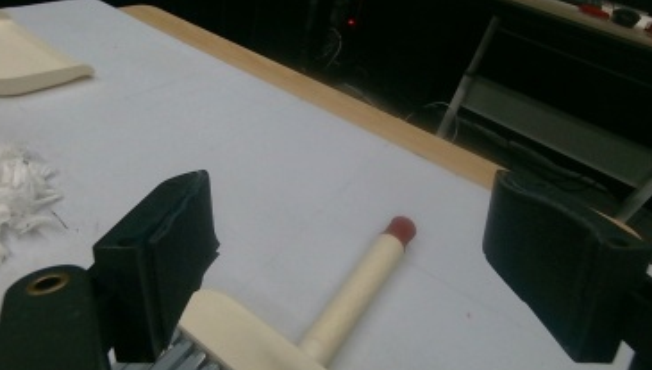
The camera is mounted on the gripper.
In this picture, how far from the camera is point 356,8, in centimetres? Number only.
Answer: 185.9
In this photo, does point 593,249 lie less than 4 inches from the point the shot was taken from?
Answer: Yes.
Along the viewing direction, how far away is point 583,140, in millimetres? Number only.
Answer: 1476
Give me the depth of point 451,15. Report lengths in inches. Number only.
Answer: 61.0
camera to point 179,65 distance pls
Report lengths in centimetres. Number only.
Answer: 47.4
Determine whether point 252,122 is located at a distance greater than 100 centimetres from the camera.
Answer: No.
